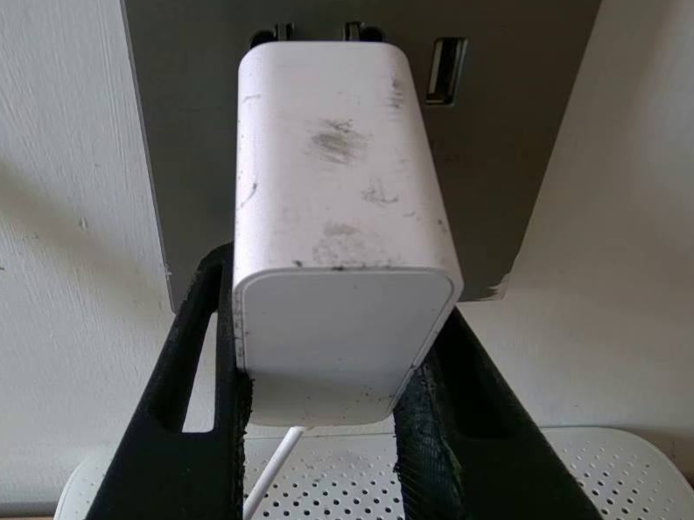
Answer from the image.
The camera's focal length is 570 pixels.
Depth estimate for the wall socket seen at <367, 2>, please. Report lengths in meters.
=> Around 0.104 m.
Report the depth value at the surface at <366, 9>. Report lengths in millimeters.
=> Maybe 105 mm.
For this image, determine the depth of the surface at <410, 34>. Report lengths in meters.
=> 0.110 m from the camera.
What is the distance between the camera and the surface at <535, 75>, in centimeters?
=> Maybe 11.9 cm.
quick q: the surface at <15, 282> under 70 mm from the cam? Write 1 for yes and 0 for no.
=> 0
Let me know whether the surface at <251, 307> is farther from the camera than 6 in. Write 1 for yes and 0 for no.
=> 0
